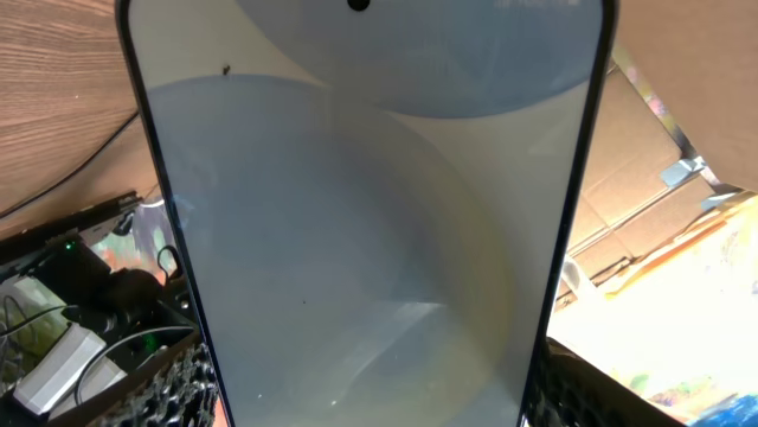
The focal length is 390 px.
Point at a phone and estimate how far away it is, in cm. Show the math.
Pixel: (368, 203)
Endpoints: (168, 213), (573, 213)
Apparent span = 573 - 168 = 405 px
Physical span ≈ 7.5 cm
Distance = focal length * physical span / apparent span = 390 * 7.5 / 405 = 7.2 cm
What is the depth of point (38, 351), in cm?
48.8
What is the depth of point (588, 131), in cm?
6.3
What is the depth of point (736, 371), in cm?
97.8
